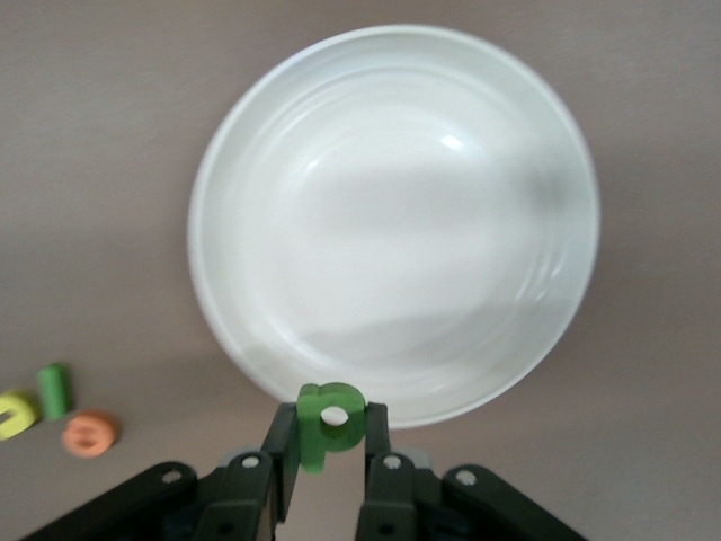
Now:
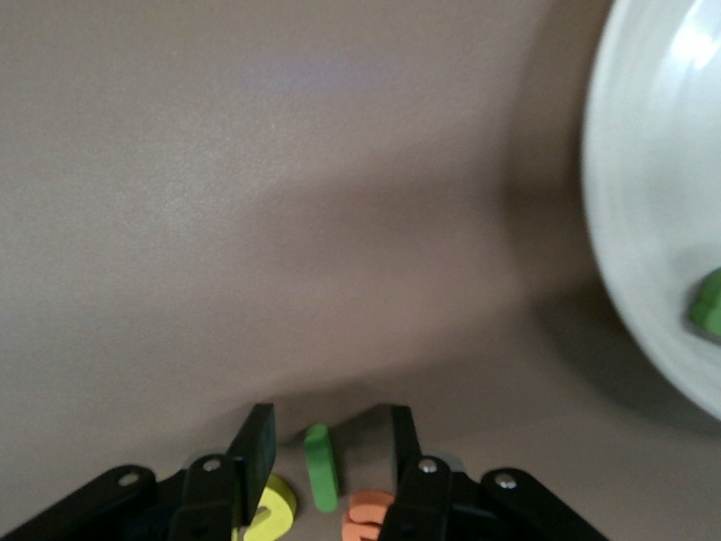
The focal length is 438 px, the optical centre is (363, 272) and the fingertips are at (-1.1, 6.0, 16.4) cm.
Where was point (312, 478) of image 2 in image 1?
[43, 396]
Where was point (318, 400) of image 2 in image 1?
[48, 348]
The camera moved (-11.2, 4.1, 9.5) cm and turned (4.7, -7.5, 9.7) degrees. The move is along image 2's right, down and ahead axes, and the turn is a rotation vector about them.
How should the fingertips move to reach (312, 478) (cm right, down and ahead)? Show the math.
In image 1: (43, 396)
Lens distortion: small
Without the rotation = (43, 396) rotated by (-4.7, 7.5, -9.7) degrees = (142, 470)
Disparity in x = 142 - 312 = -170 px
Pixels from centre = 142 - 363 = -221 px
Depth = (focal length * move right - pixels from centre * move ahead) / disparity = (438 * (-11.2) - (-221) * 9.5) / (-170) = (-4905.6 - (-2099.5)) / (-170) = -2806.1 / (-170) = 16.5 cm
Right of the camera = (x - centre x) * depth / focal length = (312 - 363) * 16.5 / 438 = -1.9 cm
Down from the camera = (y - centre y) * depth / focal length = (478 - 272) * 16.5 / 438 = 7.8 cm
From the fingertips = (right, down, depth) - fingertips = (-1.9, 7.8, 16.5) - (-1.1, 6.0, 16.4) = (-0.8, 1.8, 0.1) cm
Between the fingers? no
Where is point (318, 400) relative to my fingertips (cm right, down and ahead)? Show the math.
In image 1: (48, 348)
Lens distortion: small
Without the rotation = (48, 348) rotated by (-4.7, 7.5, -9.7) degrees = (141, 423)
Disparity in x = 141 - 318 = -177 px
Pixels from centre = 141 - 363 = -222 px
Depth = (focal length * move right - pixels from centre * move ahead) / disparity = (438 * (-11.2) - (-222) * 9.5) / (-177) = (-4905.6 - (-2109)) / (-177) = -2796.6 / (-177) = 15.8 cm
Right of the camera = (x - centre x) * depth / focal length = (318 - 363) * 15.8 / 438 = -1.6 cm
Down from the camera = (y - centre y) * depth / focal length = (400 - 272) * 15.8 / 438 = 4.6 cm
From the fingertips = (right, down, depth) - fingertips = (-1.6, 4.6, 15.8) - (-1.1, 6.0, 16.4) = (-0.5, -1.4, -0.6) cm
Between the fingers? maybe
